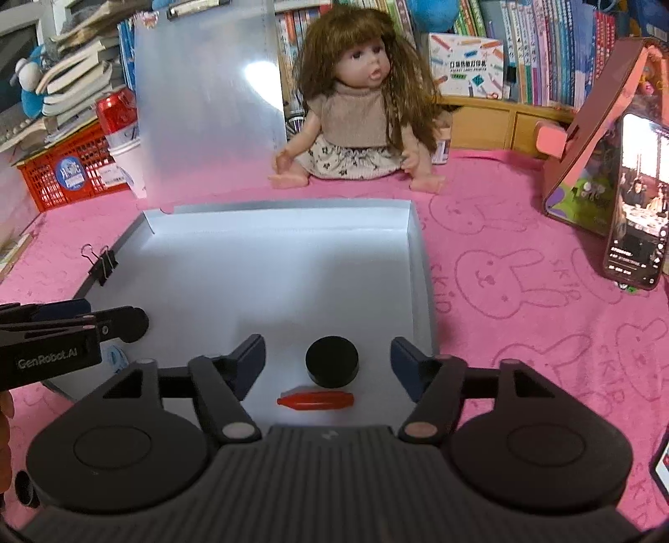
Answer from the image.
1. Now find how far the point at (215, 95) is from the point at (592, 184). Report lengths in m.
0.497 meters.
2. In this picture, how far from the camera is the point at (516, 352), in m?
0.191 meters.
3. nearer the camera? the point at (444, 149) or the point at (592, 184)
The point at (592, 184).
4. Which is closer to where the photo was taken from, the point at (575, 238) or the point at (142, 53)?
The point at (575, 238).
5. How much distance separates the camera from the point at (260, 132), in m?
0.392 meters.
